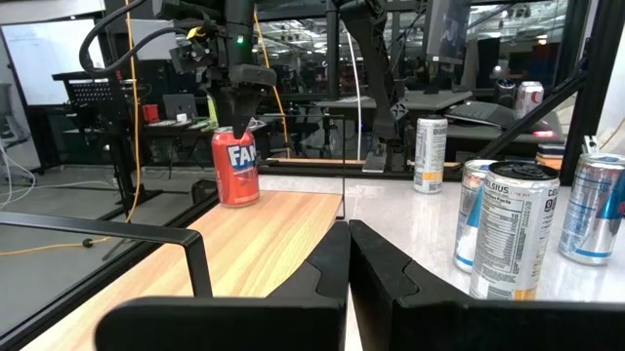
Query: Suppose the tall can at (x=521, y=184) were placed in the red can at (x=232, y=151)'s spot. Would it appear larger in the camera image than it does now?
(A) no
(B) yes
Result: A
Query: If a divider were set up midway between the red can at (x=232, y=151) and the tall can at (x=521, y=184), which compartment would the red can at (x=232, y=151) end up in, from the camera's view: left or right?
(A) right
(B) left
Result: B
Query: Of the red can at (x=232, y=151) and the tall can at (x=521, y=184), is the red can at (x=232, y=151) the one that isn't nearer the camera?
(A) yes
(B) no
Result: A
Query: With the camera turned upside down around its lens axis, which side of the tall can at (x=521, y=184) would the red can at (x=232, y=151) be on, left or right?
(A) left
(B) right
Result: B
